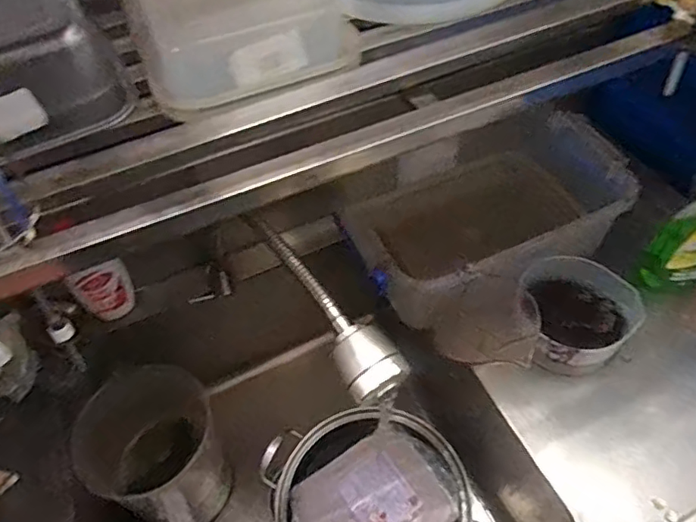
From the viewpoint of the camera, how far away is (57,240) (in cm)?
34.7

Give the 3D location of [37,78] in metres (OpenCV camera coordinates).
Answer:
(-0.210, -0.124, 0.375)

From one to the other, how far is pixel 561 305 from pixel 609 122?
1.029 feet

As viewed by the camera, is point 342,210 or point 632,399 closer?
point 632,399

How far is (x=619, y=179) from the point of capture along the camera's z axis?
30.32 inches

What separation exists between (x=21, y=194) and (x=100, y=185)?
49 mm

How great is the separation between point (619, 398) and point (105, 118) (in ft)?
2.17

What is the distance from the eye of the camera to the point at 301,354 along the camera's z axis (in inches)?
41.17

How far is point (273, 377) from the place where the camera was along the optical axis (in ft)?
3.41

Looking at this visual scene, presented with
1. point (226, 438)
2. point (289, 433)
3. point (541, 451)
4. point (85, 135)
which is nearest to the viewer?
point (85, 135)

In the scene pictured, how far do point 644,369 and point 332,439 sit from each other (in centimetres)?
46.4

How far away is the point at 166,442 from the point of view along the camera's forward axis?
839 mm

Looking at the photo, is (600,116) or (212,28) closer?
(212,28)

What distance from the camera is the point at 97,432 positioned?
2.554 feet

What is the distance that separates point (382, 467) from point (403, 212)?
393 millimetres

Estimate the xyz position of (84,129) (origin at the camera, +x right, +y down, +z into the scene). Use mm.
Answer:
(-190, -95, 401)

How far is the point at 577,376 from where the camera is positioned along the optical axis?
73.3 centimetres

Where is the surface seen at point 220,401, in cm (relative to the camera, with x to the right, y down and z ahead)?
(-22.5, 24.6, 100.5)

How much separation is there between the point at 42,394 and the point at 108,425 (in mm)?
97

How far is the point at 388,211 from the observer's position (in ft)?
2.99

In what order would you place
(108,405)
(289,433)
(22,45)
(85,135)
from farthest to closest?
1. (289,433)
2. (108,405)
3. (85,135)
4. (22,45)

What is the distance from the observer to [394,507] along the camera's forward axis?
82.9 cm

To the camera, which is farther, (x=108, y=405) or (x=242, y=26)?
(x=108, y=405)
